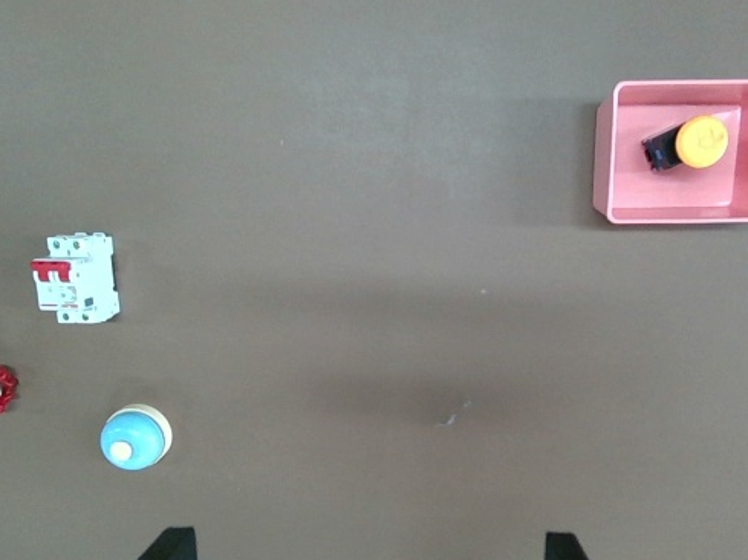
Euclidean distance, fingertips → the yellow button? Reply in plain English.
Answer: The fingertips are 42.7 centimeters from the yellow button.
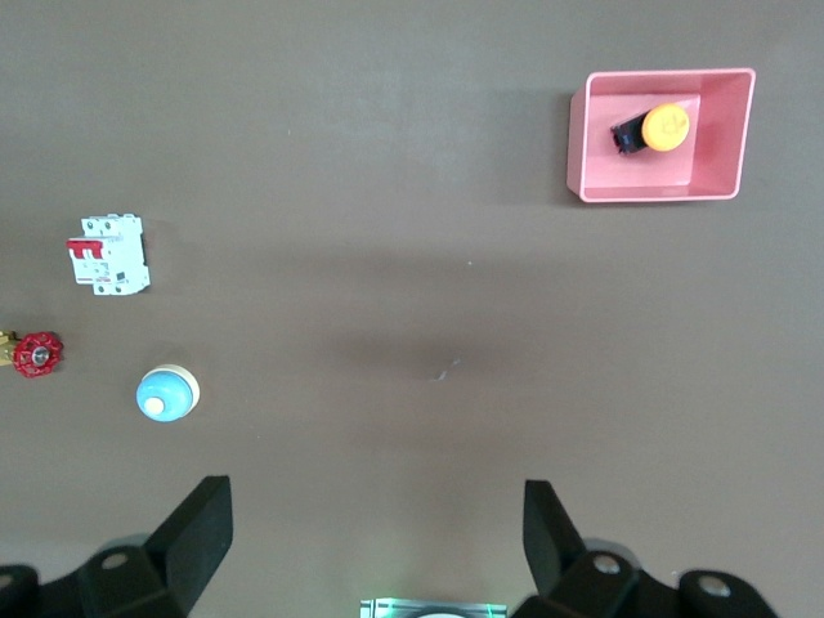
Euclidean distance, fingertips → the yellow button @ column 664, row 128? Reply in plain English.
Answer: The fingertips are 40.8 centimeters from the yellow button @ column 664, row 128.
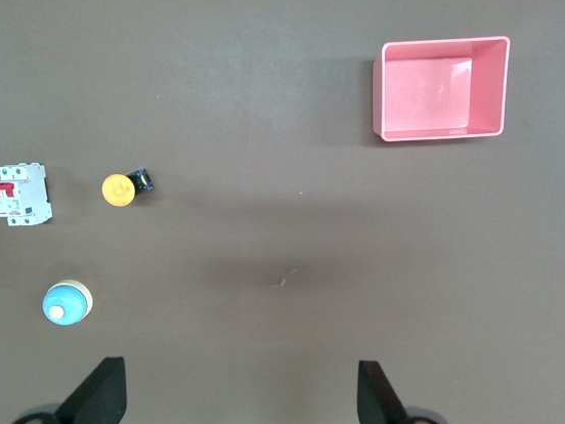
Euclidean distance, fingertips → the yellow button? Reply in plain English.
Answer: The fingertips are 36.5 centimeters from the yellow button.
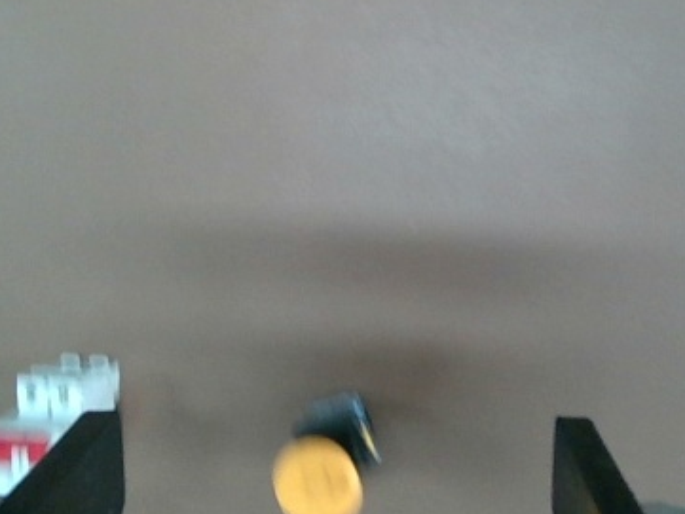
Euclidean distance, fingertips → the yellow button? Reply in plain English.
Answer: The fingertips are 18.3 centimeters from the yellow button.
